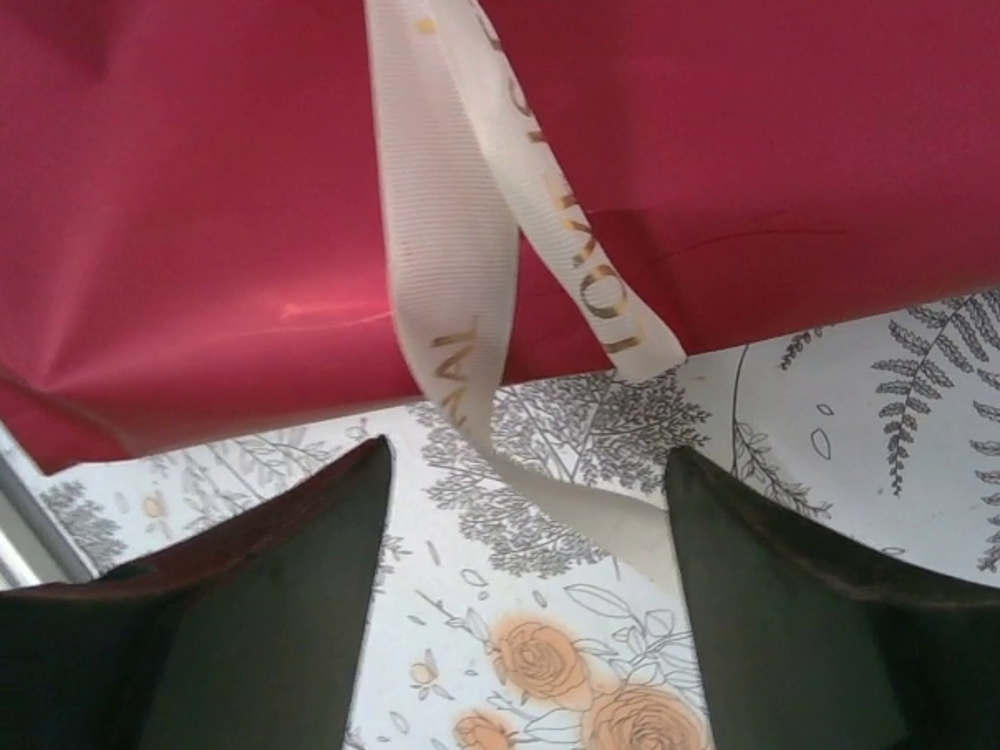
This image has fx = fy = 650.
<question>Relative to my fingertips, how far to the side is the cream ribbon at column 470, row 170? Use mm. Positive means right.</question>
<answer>-10</answer>
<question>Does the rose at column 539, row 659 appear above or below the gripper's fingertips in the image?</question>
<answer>below</answer>
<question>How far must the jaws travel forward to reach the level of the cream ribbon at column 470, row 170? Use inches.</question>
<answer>0.9</answer>
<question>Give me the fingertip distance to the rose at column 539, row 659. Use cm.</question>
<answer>9.2</answer>
